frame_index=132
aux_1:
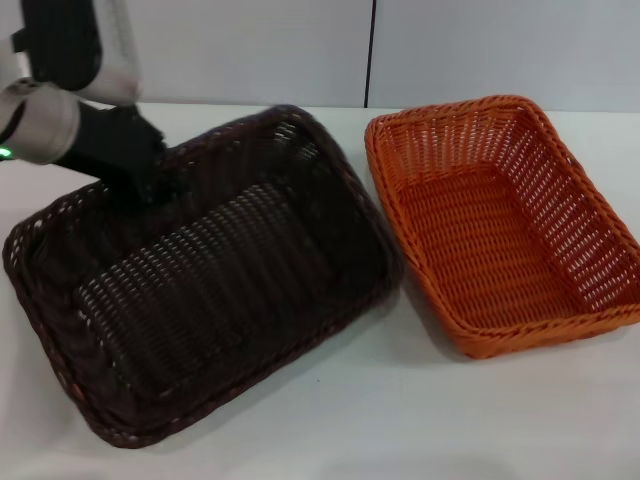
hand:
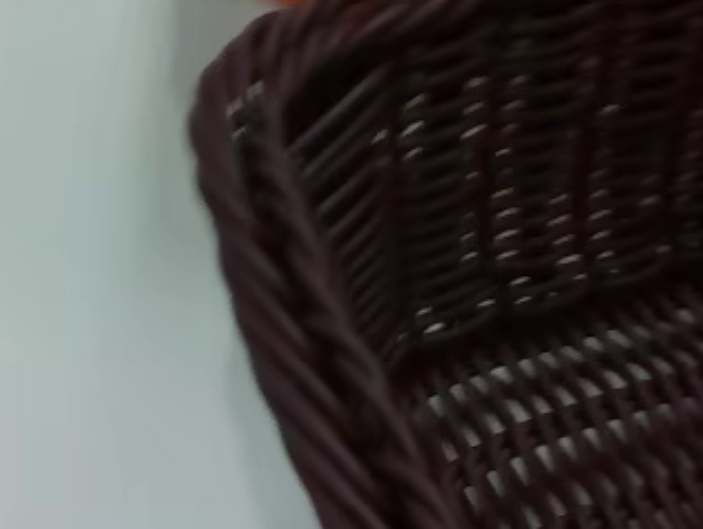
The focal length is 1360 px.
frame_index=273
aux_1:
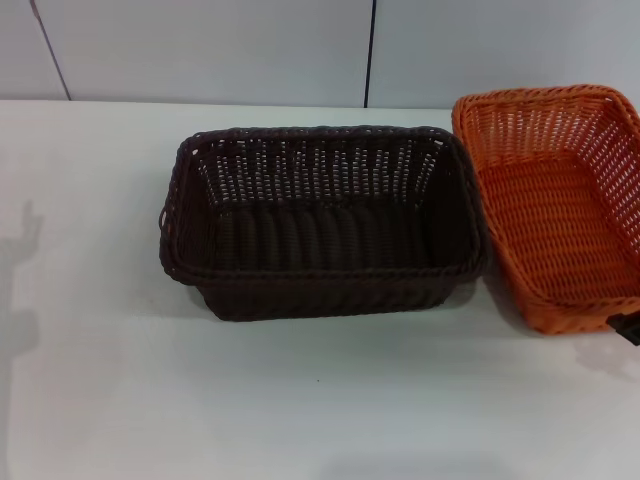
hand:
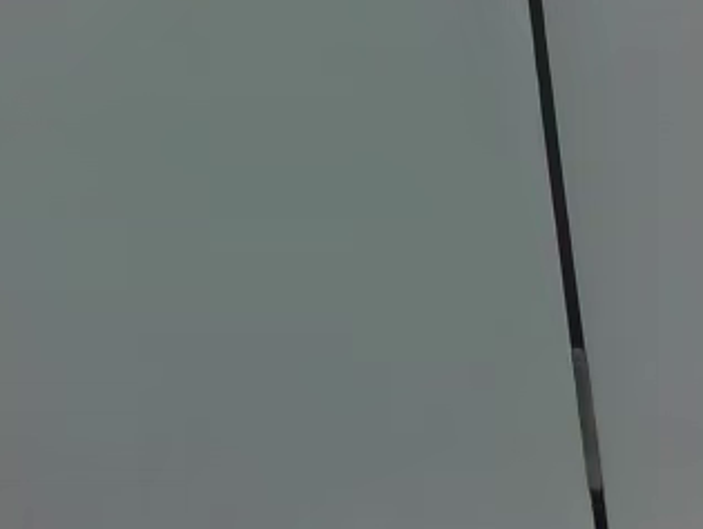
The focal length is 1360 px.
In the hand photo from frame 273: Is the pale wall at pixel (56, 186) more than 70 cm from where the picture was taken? No.
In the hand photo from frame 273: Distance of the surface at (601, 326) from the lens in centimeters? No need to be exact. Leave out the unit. 45
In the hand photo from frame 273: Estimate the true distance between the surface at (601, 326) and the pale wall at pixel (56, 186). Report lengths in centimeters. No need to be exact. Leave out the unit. 19
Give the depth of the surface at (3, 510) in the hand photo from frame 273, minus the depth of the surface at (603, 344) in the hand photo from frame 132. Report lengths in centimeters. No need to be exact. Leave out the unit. 7
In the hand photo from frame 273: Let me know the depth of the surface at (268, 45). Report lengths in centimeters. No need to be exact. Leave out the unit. 45
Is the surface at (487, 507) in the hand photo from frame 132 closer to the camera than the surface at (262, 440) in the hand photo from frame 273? Yes.
